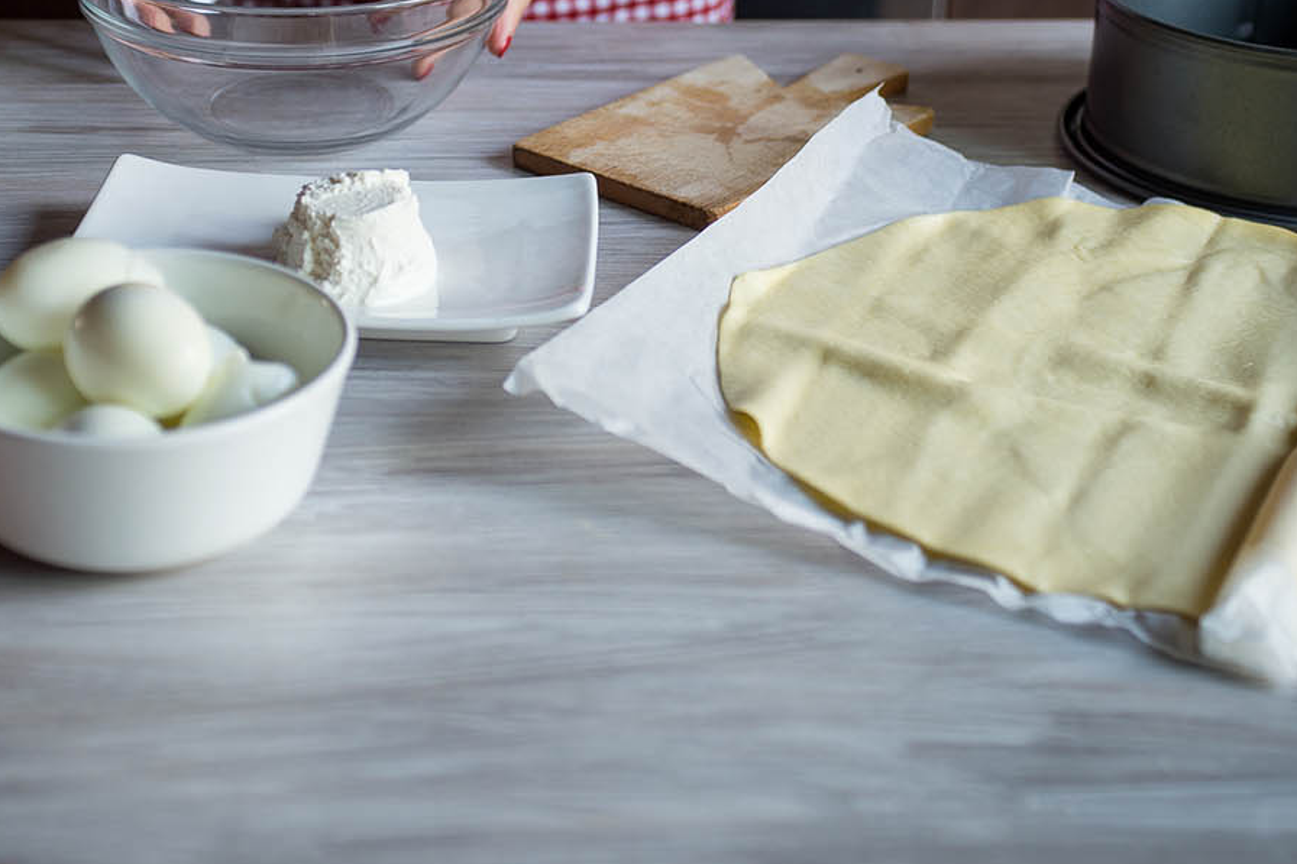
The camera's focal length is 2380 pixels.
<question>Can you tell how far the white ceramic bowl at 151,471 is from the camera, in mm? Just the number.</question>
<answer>768</answer>
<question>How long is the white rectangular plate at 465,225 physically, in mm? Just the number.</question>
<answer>217</answer>
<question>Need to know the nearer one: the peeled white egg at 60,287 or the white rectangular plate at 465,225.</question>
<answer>peeled white egg</answer>
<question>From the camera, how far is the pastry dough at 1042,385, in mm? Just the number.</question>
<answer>900</answer>
